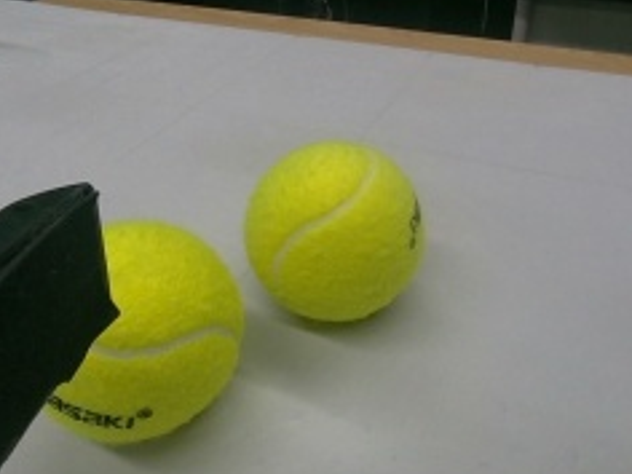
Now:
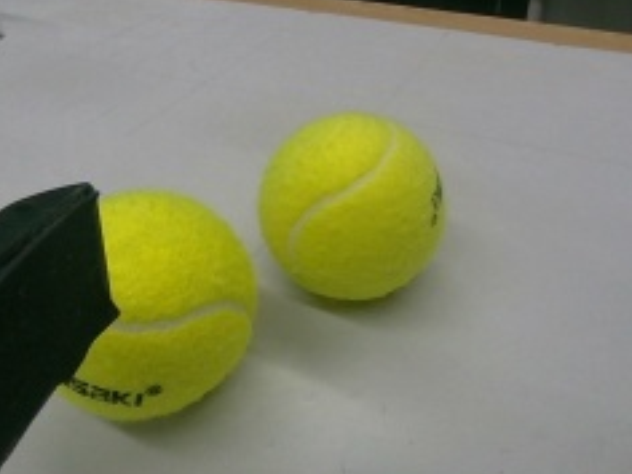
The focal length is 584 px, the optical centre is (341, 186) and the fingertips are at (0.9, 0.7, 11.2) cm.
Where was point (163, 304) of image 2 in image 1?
[152, 330]
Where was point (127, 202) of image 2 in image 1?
[117, 233]
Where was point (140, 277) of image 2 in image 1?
[130, 305]
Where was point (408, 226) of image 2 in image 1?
[387, 250]
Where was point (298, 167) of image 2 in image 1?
[281, 195]
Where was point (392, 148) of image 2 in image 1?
[371, 175]
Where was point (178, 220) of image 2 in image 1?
[166, 249]
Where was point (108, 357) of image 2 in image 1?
[100, 382]
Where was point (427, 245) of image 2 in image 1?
[406, 267]
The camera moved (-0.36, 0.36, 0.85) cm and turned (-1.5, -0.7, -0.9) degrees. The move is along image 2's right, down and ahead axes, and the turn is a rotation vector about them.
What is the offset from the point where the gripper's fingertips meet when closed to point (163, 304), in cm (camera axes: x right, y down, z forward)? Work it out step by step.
In image 1: (152, 330)
Lens distortion: small
With the camera's turn undone = (152, 330) rotated by (1.5, 0.7, 0.9) degrees = (159, 310)
Shift in y = 310 - 304 = 6 px, too small to triangulate
Depth by eye ≈ 14.5 cm
Right of the camera = (x - centre x) · depth / focal length = (163 - 341) · 14.5 / 584 = -4.4 cm
Down from the camera = (y - centre y) · depth / focal length = (304 - 186) · 14.5 / 584 = 2.9 cm
From the fingertips = (right, down, depth) - fingertips = (-4.4, 2.9, 14.5) - (0.9, 0.7, 11.2) = (-5.3, 2.2, 3.3) cm
Would the fingertips close on that exact spot? no
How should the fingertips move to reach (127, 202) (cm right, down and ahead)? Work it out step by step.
In image 1: (117, 233)
Lens distortion: small
With the camera's turn undone = (117, 233) rotated by (1.5, 0.7, 0.9) degrees = (125, 214)
Shift in y = 214 - 202 = 12 px
Pixels from centre = 214 - 186 = 28 px
Depth = (focal length · move down - pixels from centre · move ahead) / shift = (584 · 0.36 - 28 · 0.85) / 12 = (210.24 - 23.8) / 12 = 186.44 / 12 = 15.5 cm
Right of the camera = (x - centre x) · depth / focal length = (127 - 341) · 15.5 / 584 = -5.7 cm
Down from the camera = (y - centre y) · depth / focal length = (202 - 186) · 15.5 / 584 = 0.4 cm
From the fingertips = (right, down, depth) - fingertips = (-5.7, 0.4, 15.5) - (0.9, 0.7, 11.2) = (-6.6, -0.3, 4.3) cm
Would the fingertips close on that exact spot? no
